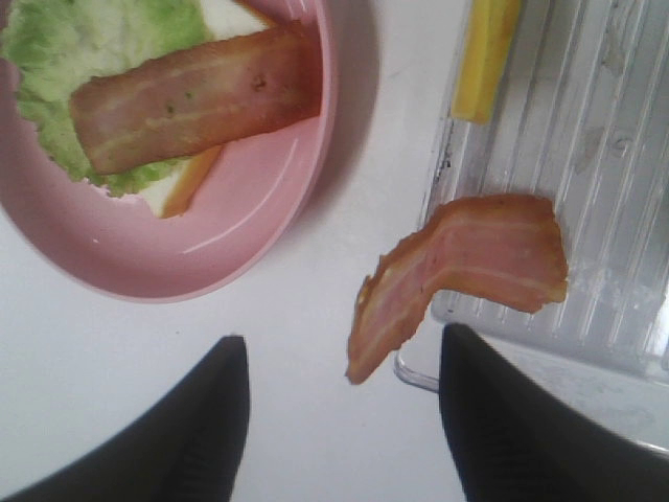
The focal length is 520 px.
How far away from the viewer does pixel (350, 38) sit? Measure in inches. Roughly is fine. 9
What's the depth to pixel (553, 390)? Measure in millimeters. 234
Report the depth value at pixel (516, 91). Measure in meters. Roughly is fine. 0.22
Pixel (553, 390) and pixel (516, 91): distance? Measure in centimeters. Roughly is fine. 13
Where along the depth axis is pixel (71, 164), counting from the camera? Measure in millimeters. 268
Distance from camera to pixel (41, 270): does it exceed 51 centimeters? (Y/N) N
